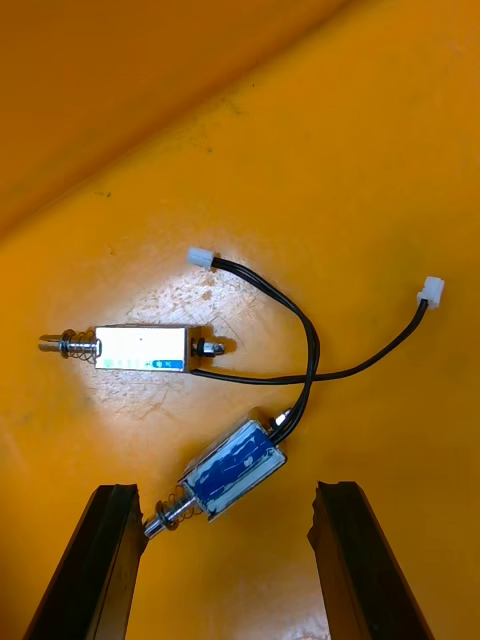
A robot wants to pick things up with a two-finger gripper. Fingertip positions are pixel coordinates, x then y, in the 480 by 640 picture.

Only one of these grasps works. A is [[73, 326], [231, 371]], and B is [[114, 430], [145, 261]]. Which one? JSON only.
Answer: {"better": "B", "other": "slips"}

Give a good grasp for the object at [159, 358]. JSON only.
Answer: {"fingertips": [[130, 295], [130, 401]]}

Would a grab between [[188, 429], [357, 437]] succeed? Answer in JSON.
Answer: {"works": false, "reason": "slips"}

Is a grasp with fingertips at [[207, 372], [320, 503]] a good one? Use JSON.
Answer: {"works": true}

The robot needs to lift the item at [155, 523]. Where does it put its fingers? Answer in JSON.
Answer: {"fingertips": [[172, 433], [253, 528]]}

